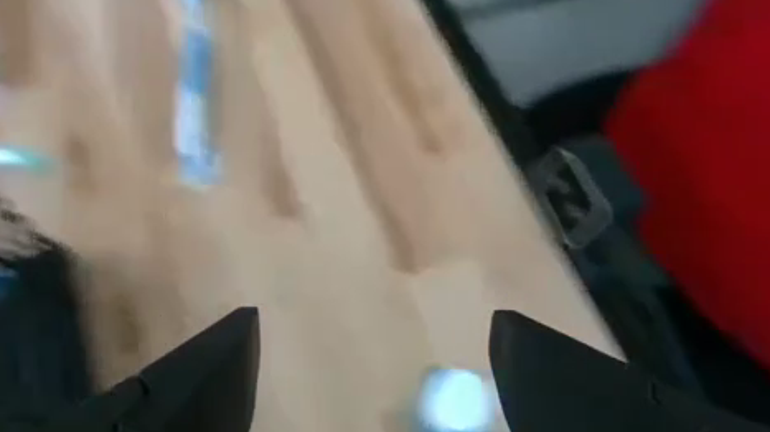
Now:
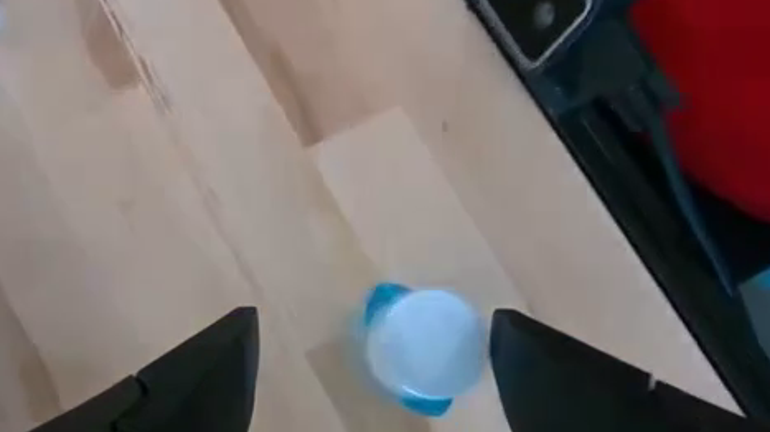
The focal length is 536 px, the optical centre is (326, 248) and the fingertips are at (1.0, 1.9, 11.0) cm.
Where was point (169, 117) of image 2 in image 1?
[313, 241]
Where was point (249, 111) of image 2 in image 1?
[364, 244]
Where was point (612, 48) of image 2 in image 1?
[624, 249]
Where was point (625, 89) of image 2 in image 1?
[634, 274]
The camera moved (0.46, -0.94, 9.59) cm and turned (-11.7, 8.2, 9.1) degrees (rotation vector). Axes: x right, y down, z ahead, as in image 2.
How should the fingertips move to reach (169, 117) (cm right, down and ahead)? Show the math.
Same point in image 1: (313, 241)
Lens distortion: small
With the camera's turn undone = (313, 241) rotated by (11.7, -8.2, -9.1) degrees = (224, 138)
Parallax in x = 224 - 169 = 55 px
Pixels from centre = 224 - 326 = -102 px
Depth = (focal length * move right - pixels from centre * move ahead) / parallax = (536 * 0.46 - (-102) * 9.59) / 55 = (246.56 - (-978.18)) / 55 = 1224.74 / 55 = 22.3 cm
Right of the camera = (x - centre x) * depth / focal length = (169 - 326) * 22.3 / 536 = -6.5 cm
Down from the camera = (y - centre y) * depth / focal length = (117 - 248) * 22.3 / 536 = -5.5 cm
Offset = (right, down, depth) - fingertips = (-6.5, -5.5, 22.3) - (1.0, 1.9, 11.0) = (-7.5, -7.4, 11.3) cm
If I closed now, would that point be between the fingertips? no
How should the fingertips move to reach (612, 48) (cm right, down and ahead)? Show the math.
Same point in image 1: (624, 249)
Lens distortion: small
With the camera's turn undone = (624, 249) rotated by (11.7, -8.2, -9.1) degrees = (525, 102)
Parallax in x = 525 - 612 = -87 px
Pixels from centre = 525 - 326 = 199 px
Depth = (focal length * move right - pixels from centre * move ahead) / parallax = (536 * 0.46 - 199 * 9.59) / (-87) = (246.56 - 1908.41) / (-87) = -1661.85 / (-87) = 19.1 cm
Right of the camera = (x - centre x) * depth / focal length = (612 - 326) * 19.1 / 536 = 10.2 cm
Down from the camera = (y - centre y) * depth / focal length = (48 - 248) * 19.1 / 536 = -7.1 cm
Offset = (right, down, depth) - fingertips = (10.2, -7.1, 19.1) - (1.0, 1.9, 11.0) = (9.2, -9.0, 8.1) cm
If I closed now, would that point be between the fingertips? no
